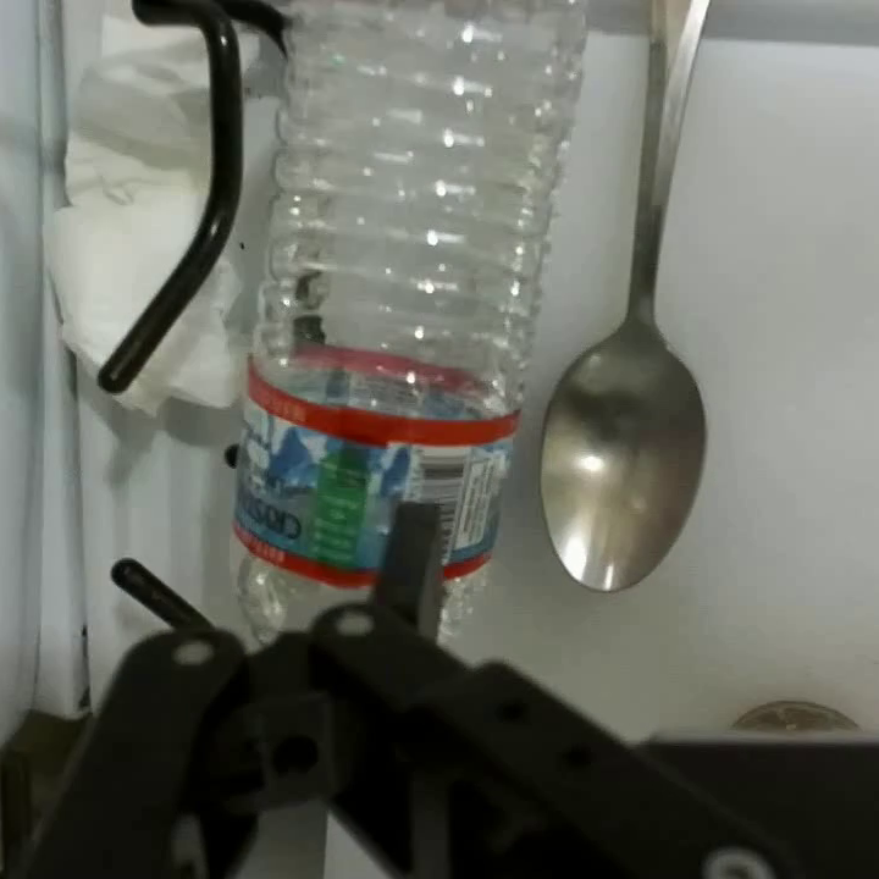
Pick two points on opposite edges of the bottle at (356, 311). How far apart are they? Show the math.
Physical size ≈ 6.3 cm
Edges: (256, 301), (533, 331)
Size in the image = √((533 - 256)² + (331 - 301)²) = 279 px
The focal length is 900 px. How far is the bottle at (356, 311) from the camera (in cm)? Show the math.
Distance = focal length × physical size / size in the image = 900 × 6.3 / 279 = 20.3 cm
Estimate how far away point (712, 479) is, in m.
0.23
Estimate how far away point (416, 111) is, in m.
0.19
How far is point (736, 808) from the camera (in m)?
0.08
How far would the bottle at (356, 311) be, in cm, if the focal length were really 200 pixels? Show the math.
Distance = focal length × physical size / size in the image = 200 × 6.3 / 279 = 4.5 cm
